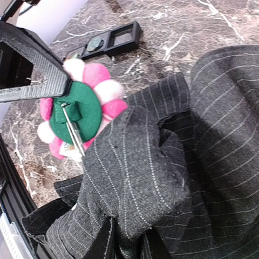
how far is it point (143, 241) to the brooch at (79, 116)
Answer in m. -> About 0.080 m.
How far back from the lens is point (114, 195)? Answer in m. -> About 0.086 m.
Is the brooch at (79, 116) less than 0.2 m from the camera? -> Yes.
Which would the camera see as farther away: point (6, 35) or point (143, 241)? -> Point (6, 35).
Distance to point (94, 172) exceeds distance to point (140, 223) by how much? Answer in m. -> About 0.030 m.
